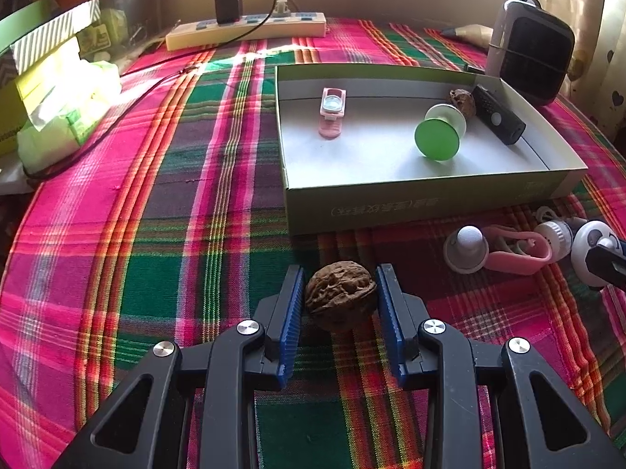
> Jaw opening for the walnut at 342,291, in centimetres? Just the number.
2.8
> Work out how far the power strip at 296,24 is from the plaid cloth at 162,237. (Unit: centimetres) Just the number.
35.3
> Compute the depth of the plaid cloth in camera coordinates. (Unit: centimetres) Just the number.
14.2
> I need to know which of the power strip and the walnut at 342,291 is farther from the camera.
power strip
